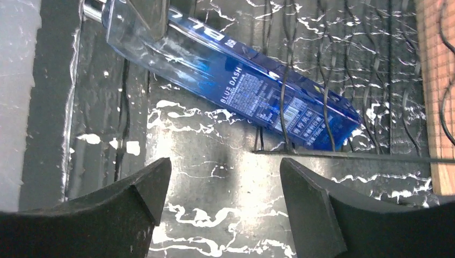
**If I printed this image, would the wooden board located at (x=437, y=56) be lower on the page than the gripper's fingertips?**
no

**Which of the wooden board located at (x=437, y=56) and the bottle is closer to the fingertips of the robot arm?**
the bottle

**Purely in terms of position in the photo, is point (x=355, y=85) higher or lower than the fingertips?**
higher

